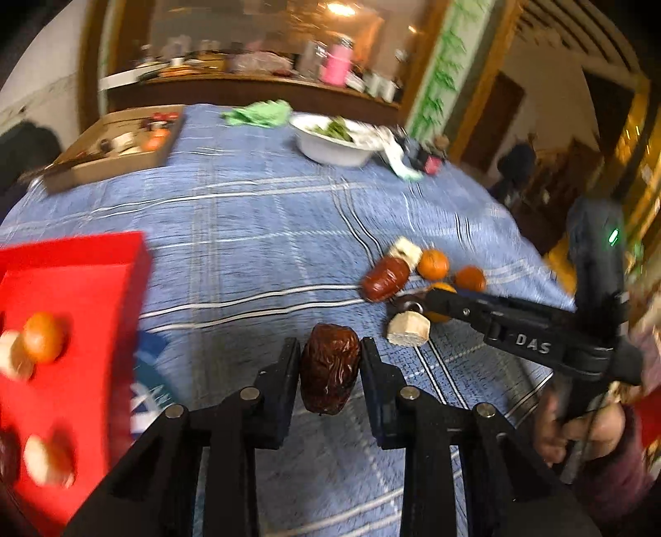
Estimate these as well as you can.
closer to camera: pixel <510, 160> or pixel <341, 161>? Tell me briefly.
Pixel <341, 161> is in front.
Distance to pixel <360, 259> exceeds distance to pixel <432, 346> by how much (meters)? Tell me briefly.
It's 0.046m deeper.
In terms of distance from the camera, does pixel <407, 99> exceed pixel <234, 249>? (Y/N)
Y
